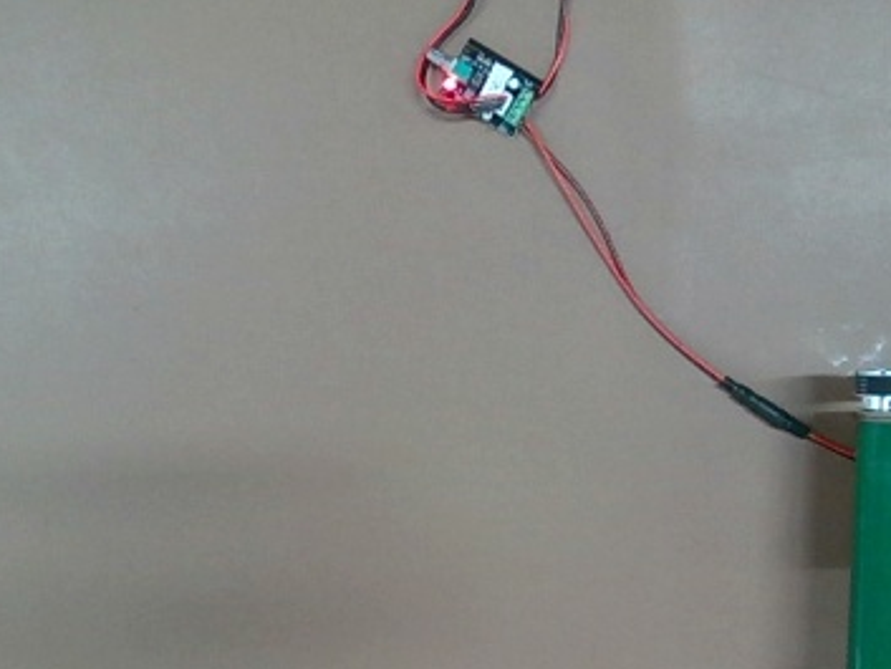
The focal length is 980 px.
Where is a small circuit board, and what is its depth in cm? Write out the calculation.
Location: (485, 74)
Edges: (455, 64), (528, 111)
Span in the image = √((528 - 455)² + (111 - 64)²) = 87 px
True span ≈ 4.8 cm
Distance = focal length · true span / span in the image = 980 · 4.8 / 87 = 54.1 cm
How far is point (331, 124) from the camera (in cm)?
56.9
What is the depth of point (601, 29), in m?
0.551
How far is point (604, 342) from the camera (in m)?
0.581
